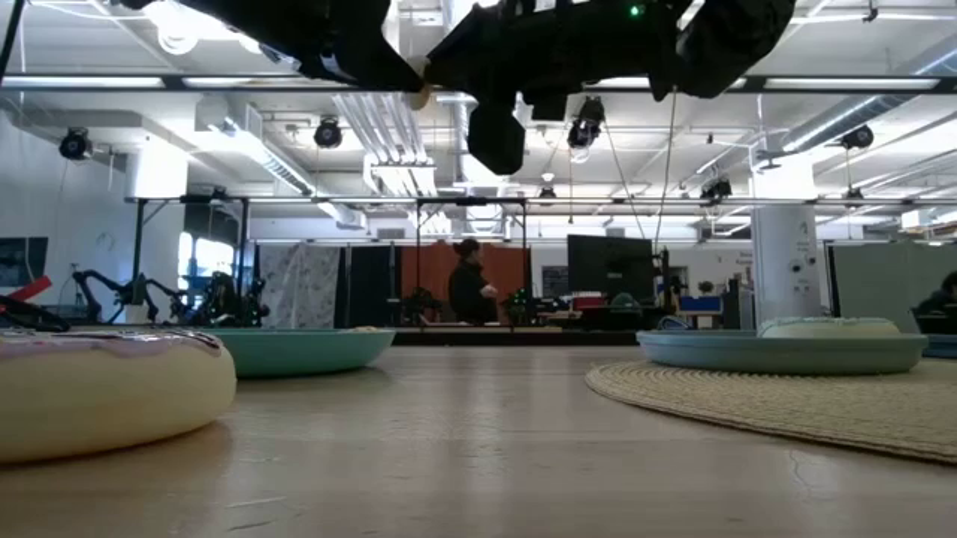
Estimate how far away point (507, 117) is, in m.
0.375
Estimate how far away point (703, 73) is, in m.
0.356
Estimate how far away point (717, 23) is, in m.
0.332
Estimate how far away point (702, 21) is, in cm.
33.8
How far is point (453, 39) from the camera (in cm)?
40.6
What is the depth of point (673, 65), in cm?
33.1
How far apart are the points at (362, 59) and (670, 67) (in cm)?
20.5
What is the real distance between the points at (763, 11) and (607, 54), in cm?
10.1
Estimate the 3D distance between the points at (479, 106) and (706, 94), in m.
0.178
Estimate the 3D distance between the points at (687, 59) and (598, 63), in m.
0.066
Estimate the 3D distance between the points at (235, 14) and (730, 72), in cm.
34.1
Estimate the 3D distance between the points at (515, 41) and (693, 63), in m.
0.132
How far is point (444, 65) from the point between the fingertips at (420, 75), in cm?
4.3
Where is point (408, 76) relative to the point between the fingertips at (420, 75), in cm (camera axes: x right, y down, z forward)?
-0.5, 1.7, -4.0
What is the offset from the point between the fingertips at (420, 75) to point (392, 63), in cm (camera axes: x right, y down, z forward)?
-1.6, 1.3, -5.7
